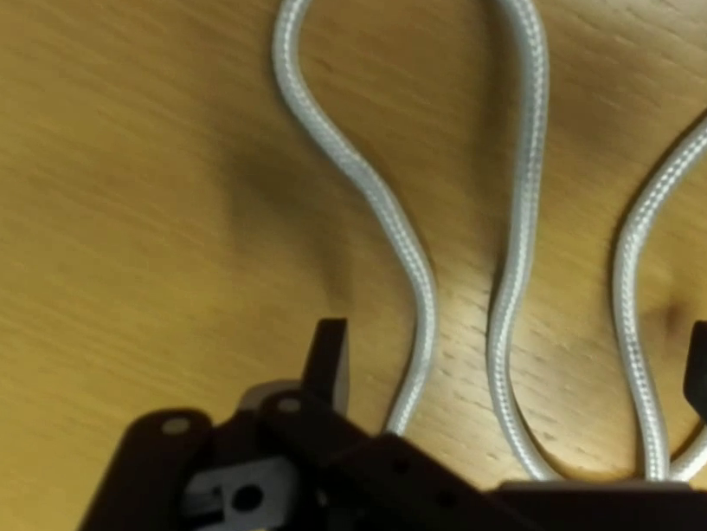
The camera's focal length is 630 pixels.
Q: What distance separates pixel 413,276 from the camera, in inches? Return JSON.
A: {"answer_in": 7}
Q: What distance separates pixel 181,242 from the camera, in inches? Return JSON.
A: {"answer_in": 7}
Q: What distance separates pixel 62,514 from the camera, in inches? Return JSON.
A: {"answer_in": 9}
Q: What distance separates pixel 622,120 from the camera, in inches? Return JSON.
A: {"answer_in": 6}
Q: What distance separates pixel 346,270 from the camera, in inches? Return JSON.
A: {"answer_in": 7}
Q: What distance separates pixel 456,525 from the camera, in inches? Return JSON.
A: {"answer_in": 3}
